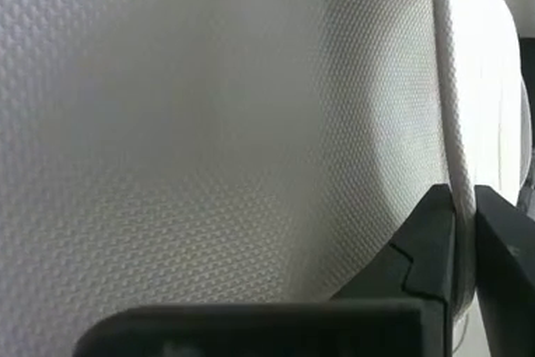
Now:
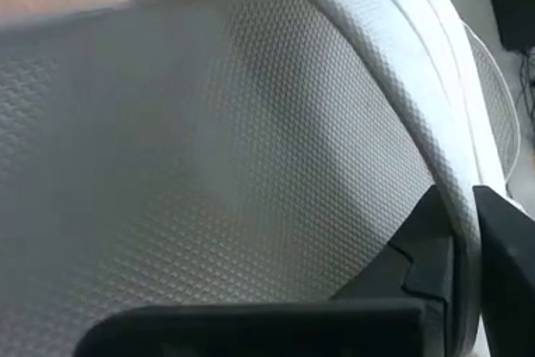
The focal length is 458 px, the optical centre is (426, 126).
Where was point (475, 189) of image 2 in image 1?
on the gripper
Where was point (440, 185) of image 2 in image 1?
moved
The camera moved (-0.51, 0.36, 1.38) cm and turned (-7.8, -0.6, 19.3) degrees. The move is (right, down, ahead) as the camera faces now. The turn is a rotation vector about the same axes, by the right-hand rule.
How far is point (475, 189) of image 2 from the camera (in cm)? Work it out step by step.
Match in image 1: it moves with the camera, so can't triangulate
Estimated depth ≈ 10.1 cm
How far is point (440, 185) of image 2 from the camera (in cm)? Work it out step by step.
Match in image 1: it moved, so can't triangulate
Estimated depth ≈ 8.8 cm
